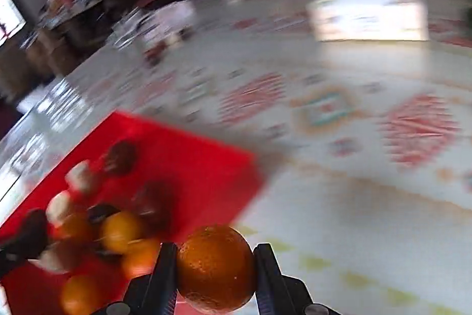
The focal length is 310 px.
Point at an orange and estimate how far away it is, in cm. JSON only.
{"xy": [215, 260], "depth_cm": 10.5}
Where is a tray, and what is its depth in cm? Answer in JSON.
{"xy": [170, 157], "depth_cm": 32.0}
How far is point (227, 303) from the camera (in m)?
0.104
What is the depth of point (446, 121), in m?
0.210
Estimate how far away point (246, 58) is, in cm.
41.8
